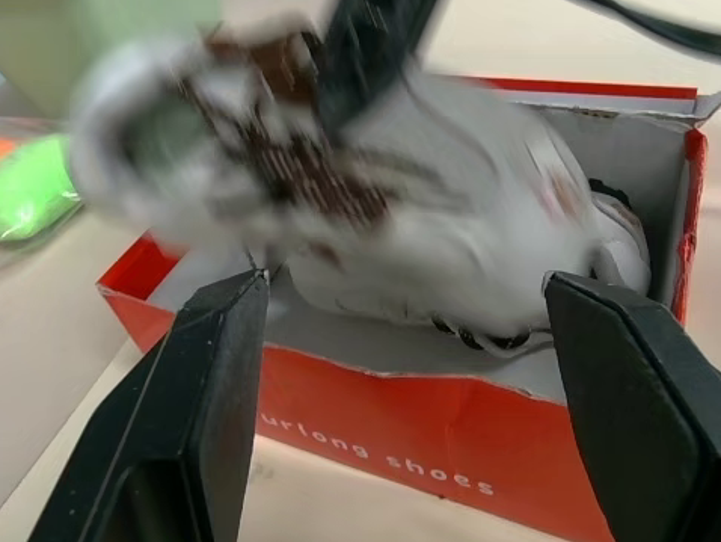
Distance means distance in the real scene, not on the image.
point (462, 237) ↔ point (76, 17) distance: 14.6 in
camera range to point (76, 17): 16.1 in
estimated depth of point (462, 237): 6.7 in
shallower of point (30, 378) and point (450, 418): point (450, 418)
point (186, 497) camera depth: 2.4 in
